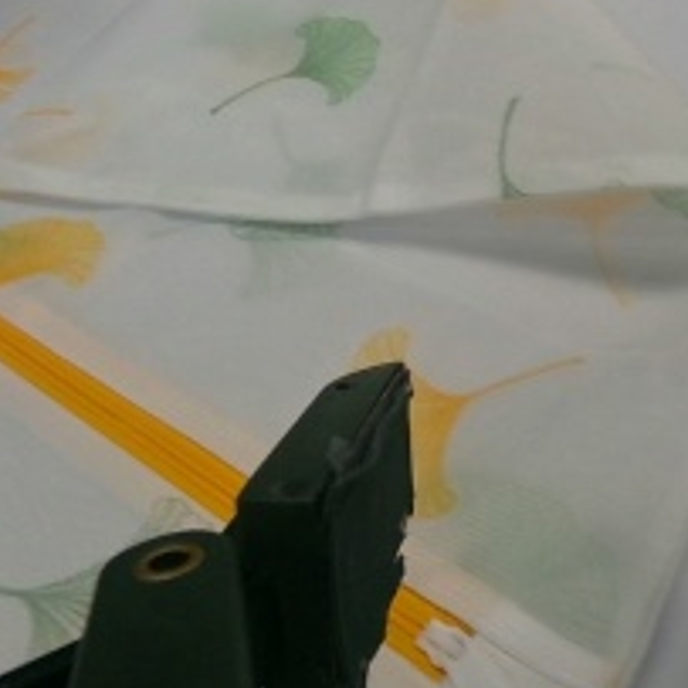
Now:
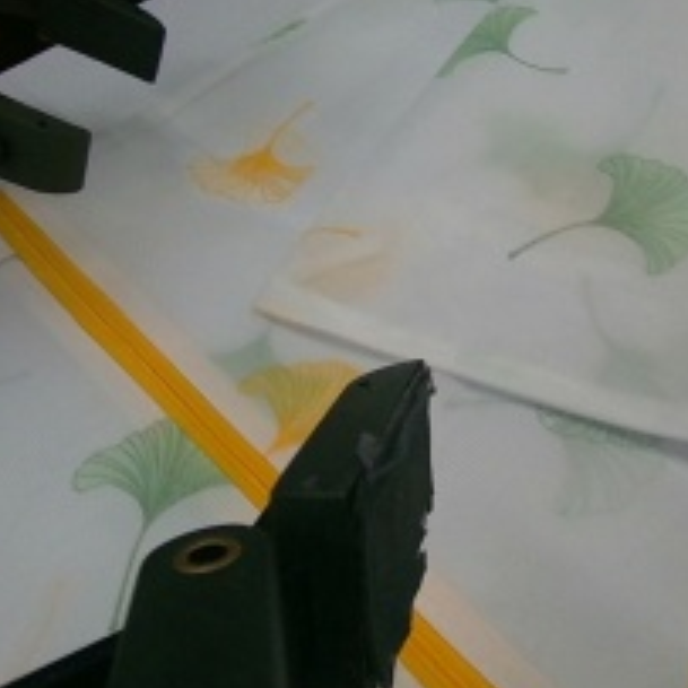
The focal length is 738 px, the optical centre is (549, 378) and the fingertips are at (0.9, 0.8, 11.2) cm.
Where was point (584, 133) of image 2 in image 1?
[284, 8]
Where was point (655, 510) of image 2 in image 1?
[322, 277]
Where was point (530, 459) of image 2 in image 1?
[221, 262]
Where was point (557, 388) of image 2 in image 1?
[244, 202]
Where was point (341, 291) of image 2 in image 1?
[52, 159]
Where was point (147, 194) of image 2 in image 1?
out of view
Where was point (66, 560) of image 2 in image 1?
out of view
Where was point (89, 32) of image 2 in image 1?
out of view
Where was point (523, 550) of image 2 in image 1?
[211, 329]
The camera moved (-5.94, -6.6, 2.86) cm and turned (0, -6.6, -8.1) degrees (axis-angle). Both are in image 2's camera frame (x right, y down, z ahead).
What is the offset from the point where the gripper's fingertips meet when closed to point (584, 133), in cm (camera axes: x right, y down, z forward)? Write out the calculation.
Same point in image 1: (284, 8)
Lens distortion: small
Without the rotation = (284, 8) rotated by (0, 6.6, 8.1) degrees = (429, -8)
Disparity in x = 429 - 584 = -155 px
Pixels from centre = 429 - 549 = -120 px
Depth = (focal length * move right - pixels from centre * move ahead) / disparity = (738 * (-5.94) - (-120) * 2.86) / (-155) = (-4383.72 - (-343.2)) / (-155) = -4040.52 / (-155) = 26.1 cm
Right of the camera = (x - centre x) * depth / focal length = (584 - 549) * 26.1 / 738 = 1.2 cm
Down from the camera = (y - centre y) * depth / focal length = (133 - 378) * 26.1 / 738 = -8.7 cm
Offset = (right, down, depth) - fingertips = (1.2, -8.7, 26.1) - (0.9, 0.8, 11.2) = (0.3, -9.5, 14.9) cm
Is that point where the fingertips would close? no
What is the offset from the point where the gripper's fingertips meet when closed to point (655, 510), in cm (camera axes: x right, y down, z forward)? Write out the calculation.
Same point in image 1: (322, 277)
Lens distortion: small
Without the rotation = (322, 277) rotated by (0, 6.6, 8.1) degrees = (428, 255)
Disparity in y = 255 - 510 = -255 px
Pixels from centre = 255 - 378 = -123 px
Depth = (focal length * move down - pixels from centre * move ahead) / disparity = (738 * (-6.6) - (-123) * 2.86) / (-255) = (-4870.8 - (-351.78)) / (-255) = -4519.02 / (-255) = 17.7 cm
Right of the camera = (x - centre x) * depth / focal length = (655 - 549) * 17.7 / 738 = 2.5 cm
Down from the camera = (y - centre y) * depth / focal length = (510 - 378) * 17.7 / 738 = 3.2 cm
Offset = (right, down, depth) - fingertips = (2.5, 3.2, 17.7) - (0.9, 0.8, 11.2) = (1.6, 2.4, 6.5) cm
Is that point where the fingertips would close? no
